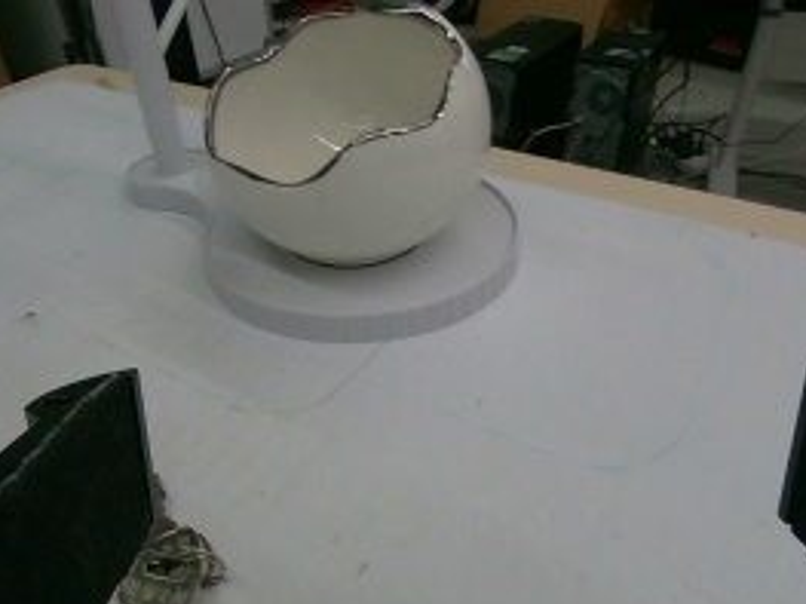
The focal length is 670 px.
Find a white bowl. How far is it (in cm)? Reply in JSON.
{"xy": [347, 121], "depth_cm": 35.9}
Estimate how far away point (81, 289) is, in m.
0.35
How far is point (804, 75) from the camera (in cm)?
163.5
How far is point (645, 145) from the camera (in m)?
1.85
